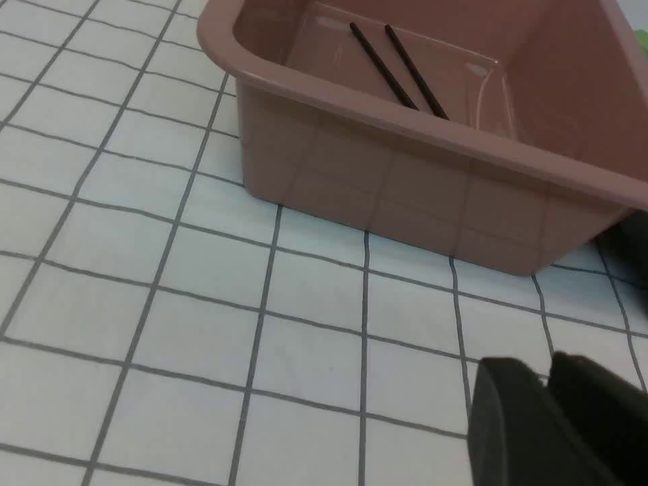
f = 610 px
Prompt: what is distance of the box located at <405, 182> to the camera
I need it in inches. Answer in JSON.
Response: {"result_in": 11.0}

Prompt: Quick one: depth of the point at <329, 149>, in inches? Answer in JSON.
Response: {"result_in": 10.6}

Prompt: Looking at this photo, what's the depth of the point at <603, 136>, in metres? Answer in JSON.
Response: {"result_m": 0.336}

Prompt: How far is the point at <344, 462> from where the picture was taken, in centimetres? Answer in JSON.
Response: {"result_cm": 23.0}

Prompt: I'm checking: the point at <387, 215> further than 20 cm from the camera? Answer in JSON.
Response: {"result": true}

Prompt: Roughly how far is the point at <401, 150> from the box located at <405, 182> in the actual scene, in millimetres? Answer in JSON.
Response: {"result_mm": 21}

